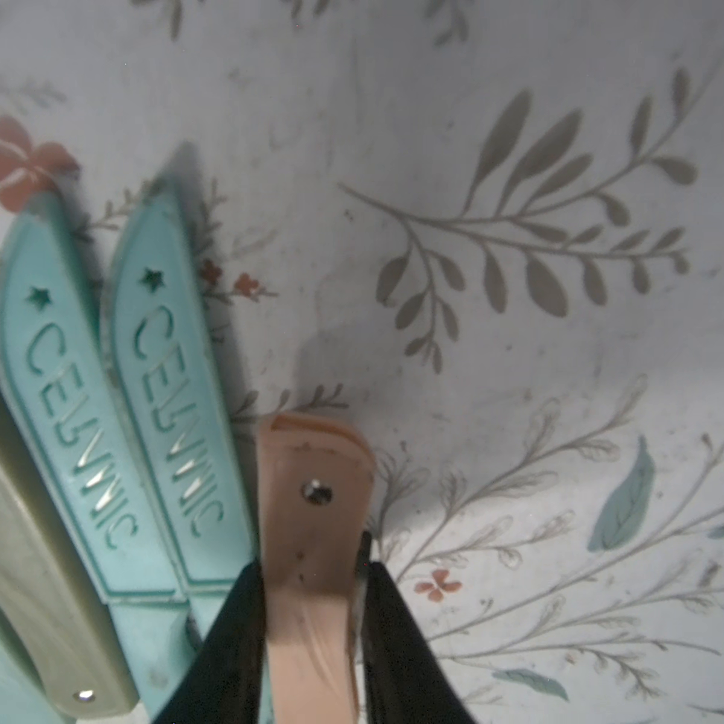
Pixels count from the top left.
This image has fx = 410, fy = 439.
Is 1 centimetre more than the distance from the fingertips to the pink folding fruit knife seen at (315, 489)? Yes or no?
No.
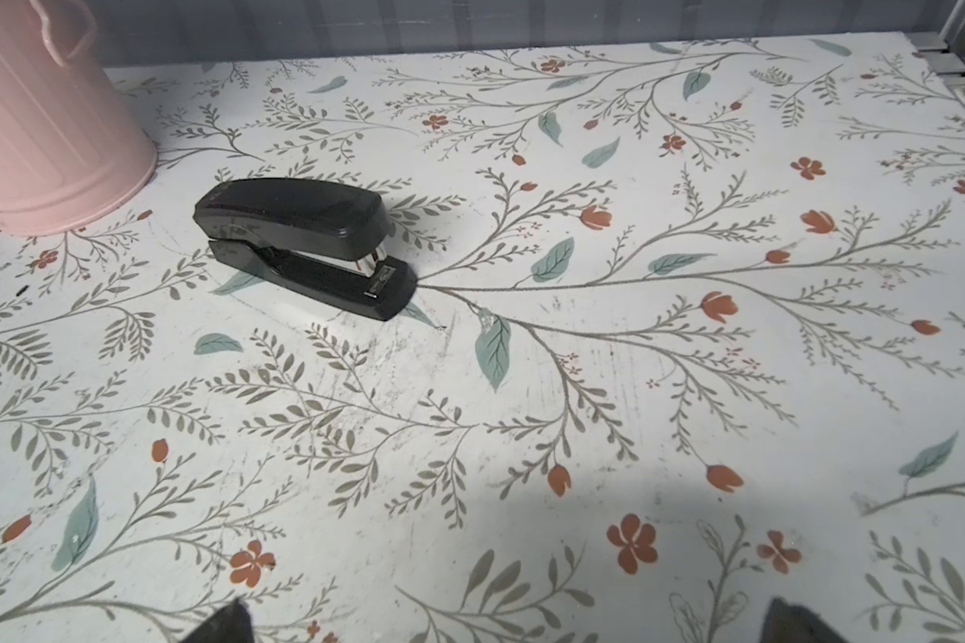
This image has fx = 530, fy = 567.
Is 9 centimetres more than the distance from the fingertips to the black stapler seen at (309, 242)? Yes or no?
No.
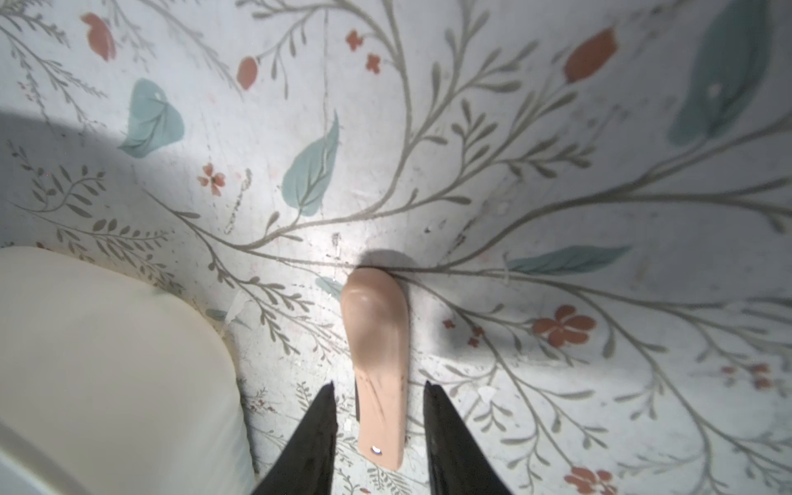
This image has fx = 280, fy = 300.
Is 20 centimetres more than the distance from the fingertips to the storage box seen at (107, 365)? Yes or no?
Yes.
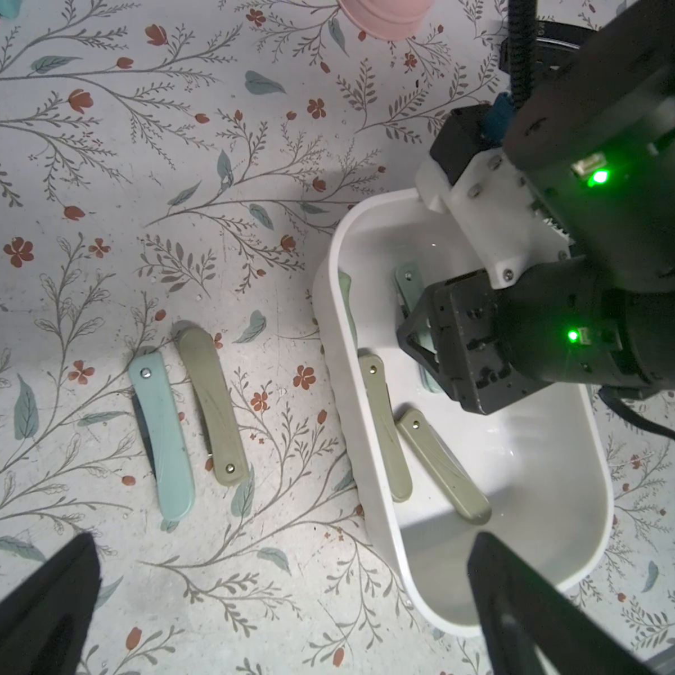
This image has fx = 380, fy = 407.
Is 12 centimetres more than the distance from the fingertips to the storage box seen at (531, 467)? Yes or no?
No.
